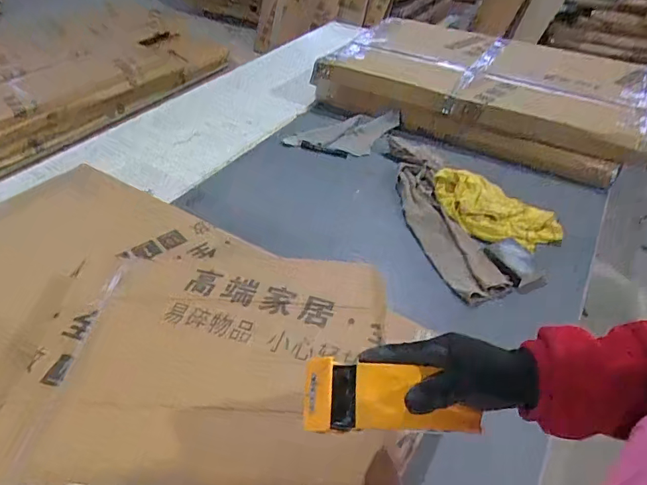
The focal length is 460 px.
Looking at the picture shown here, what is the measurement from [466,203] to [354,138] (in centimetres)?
41.9

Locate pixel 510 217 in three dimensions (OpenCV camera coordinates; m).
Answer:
(0.412, -0.055, 1.022)

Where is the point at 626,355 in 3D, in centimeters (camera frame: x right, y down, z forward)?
(24.6, 9.2, 37.7)

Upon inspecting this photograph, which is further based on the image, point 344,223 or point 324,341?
point 344,223

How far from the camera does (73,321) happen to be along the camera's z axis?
625 millimetres

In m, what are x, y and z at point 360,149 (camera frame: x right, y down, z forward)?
(0.104, -0.263, 1.310)

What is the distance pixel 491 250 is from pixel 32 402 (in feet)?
2.589

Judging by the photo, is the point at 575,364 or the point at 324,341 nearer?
the point at 575,364

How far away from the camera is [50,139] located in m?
2.354

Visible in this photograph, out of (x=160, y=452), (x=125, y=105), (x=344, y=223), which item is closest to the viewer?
(x=160, y=452)

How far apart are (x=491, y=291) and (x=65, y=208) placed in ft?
2.640

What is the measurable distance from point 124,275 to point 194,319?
13.3cm

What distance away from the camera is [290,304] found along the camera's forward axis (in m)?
0.652

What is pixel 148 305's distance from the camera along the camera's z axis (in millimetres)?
640

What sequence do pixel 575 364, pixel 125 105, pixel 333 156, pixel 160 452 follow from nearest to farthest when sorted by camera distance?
pixel 575 364, pixel 160 452, pixel 333 156, pixel 125 105

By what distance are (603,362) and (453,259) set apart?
0.540 meters

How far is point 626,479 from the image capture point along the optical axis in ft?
0.956

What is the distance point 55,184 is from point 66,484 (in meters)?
0.587

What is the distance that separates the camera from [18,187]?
112.9 centimetres

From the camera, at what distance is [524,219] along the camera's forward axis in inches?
40.35

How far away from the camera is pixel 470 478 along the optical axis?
24.78 inches

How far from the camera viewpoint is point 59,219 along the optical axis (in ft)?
2.798
